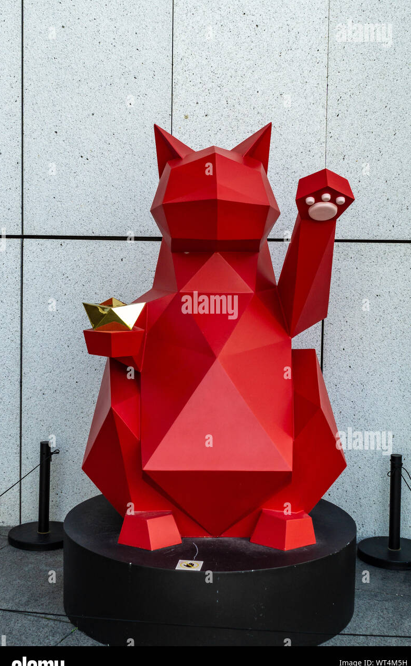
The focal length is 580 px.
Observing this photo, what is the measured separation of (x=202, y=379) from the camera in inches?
95.9

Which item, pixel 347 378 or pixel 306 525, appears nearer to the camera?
pixel 306 525

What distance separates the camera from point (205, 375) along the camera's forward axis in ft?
7.99

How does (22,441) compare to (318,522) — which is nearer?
(318,522)

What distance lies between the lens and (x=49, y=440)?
376 cm

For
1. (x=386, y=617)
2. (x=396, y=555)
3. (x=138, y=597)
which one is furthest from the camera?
(x=396, y=555)

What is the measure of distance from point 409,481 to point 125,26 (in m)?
3.29

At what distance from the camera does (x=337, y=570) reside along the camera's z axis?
231cm

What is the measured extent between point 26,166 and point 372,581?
3.16 meters

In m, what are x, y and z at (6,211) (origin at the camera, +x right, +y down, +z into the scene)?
(-1.28, -0.78, 3.74)

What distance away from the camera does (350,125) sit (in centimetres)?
352

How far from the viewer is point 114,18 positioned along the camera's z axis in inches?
142

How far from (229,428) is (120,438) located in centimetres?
46

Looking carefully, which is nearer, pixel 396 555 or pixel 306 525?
pixel 306 525

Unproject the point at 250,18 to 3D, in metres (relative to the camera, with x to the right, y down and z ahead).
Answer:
(0.27, -1.92, 3.53)

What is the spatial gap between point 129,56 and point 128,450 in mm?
2502

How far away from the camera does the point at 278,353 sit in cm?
252

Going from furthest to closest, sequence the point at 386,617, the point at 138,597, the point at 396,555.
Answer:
the point at 396,555 > the point at 386,617 > the point at 138,597

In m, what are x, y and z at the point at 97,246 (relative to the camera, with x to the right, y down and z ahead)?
(-0.68, -0.54, 3.67)

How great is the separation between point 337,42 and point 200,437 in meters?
2.58

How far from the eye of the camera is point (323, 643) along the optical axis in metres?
2.28

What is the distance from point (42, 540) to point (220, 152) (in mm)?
2407

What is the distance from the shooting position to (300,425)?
2.47 metres
